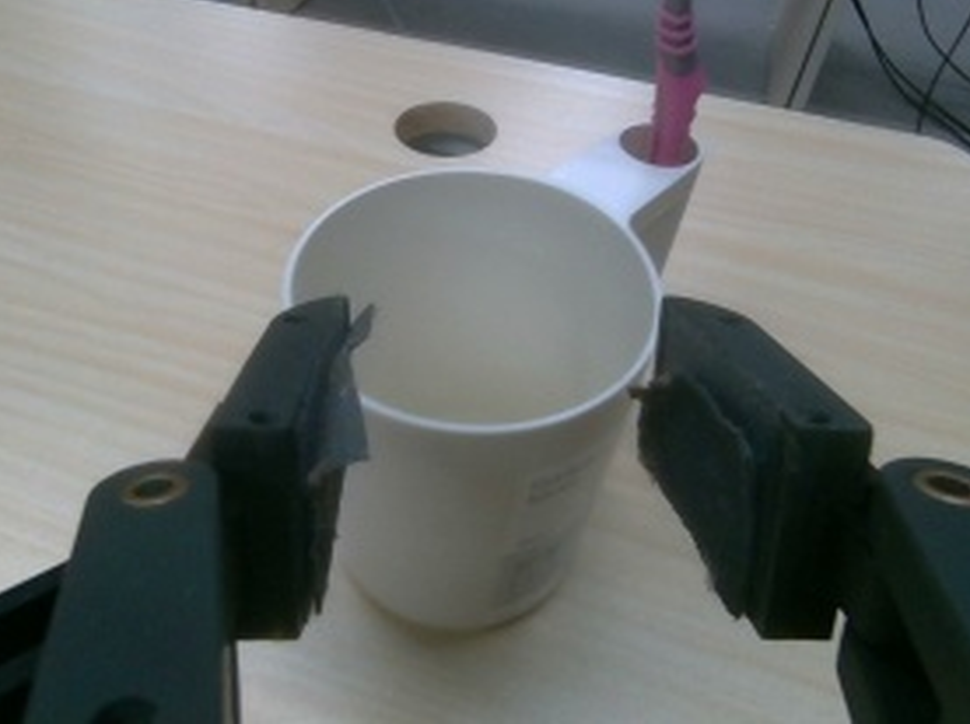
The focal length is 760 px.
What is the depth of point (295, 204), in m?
0.326
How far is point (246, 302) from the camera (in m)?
0.285
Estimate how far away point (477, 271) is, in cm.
19.5
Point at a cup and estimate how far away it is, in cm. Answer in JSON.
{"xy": [499, 260], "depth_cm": 19.2}
